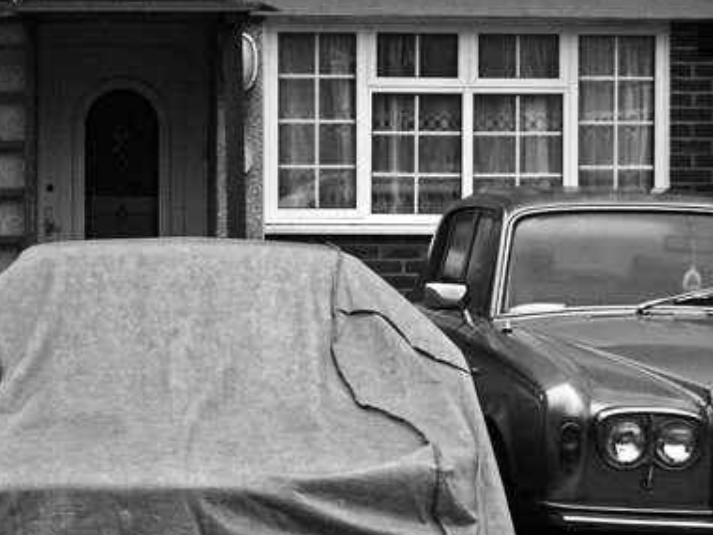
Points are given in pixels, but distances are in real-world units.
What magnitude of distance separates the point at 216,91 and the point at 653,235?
202 inches

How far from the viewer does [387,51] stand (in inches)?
522

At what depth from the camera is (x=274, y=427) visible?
22.9ft

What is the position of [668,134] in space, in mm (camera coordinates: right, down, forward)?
(1963, -837, 13319)

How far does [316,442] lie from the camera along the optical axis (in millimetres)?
6855

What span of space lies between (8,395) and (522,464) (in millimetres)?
1838

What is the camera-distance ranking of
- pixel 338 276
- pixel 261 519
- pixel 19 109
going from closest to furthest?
pixel 261 519 → pixel 338 276 → pixel 19 109

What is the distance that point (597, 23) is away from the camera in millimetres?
13277

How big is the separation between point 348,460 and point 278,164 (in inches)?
260

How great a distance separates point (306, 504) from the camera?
6516 mm

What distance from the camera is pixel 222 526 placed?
6456mm

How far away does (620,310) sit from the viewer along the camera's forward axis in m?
8.58

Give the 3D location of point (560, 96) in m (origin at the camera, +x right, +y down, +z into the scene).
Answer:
(1.28, -1.07, 13.33)

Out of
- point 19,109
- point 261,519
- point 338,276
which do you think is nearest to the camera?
point 261,519

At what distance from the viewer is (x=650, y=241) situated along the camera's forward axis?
8853 millimetres

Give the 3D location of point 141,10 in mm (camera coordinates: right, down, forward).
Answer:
(-1243, -1488, 12343)

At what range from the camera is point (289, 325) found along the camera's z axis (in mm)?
7561

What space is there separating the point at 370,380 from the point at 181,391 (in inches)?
25.9

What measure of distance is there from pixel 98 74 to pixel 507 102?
109 inches

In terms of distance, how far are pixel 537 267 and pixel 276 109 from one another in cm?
465

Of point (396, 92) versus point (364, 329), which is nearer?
point (364, 329)

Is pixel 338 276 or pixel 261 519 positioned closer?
pixel 261 519

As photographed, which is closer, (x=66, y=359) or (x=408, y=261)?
(x=66, y=359)
